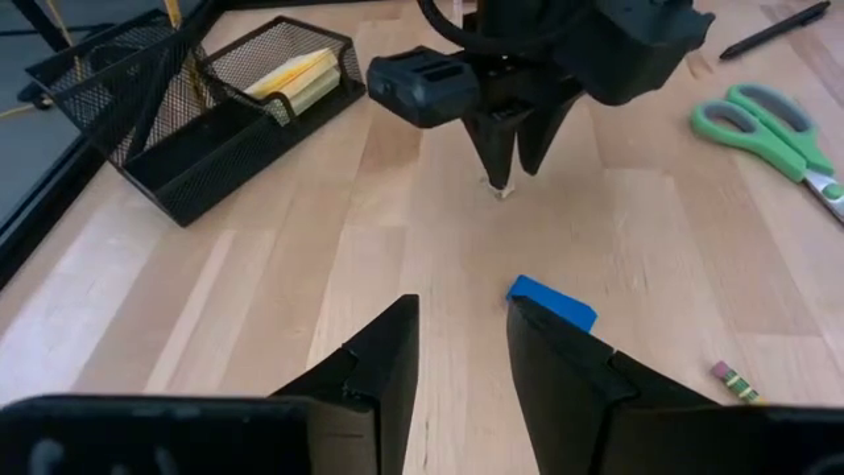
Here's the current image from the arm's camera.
the blue eraser at pixel column 582, row 312 distance (gripper tips):
6.2in
distance from fingertips to the scissors at pixel column 774, row 132:
13.0in
the organizer at pixel column 150, row 96 distance from fingertips:
13.1in
